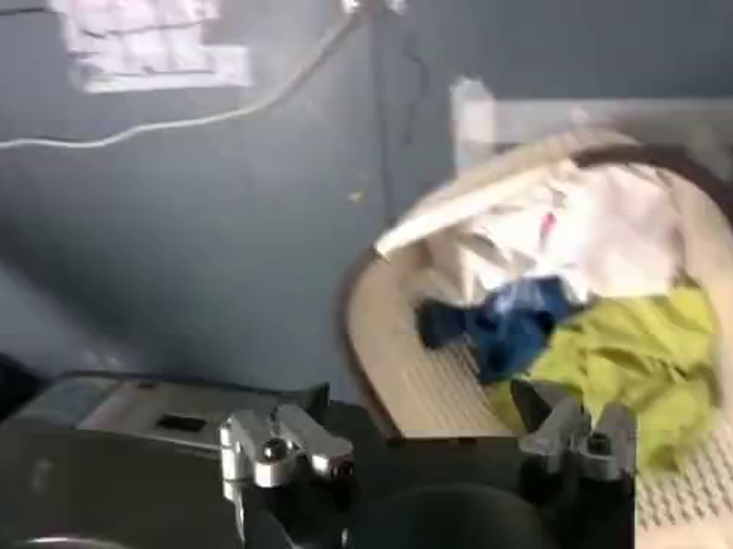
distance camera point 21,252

0.541 meters.

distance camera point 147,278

0.505 meters.

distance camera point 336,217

0.411 meters.

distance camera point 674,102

0.301 meters.

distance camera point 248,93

0.386 meters.

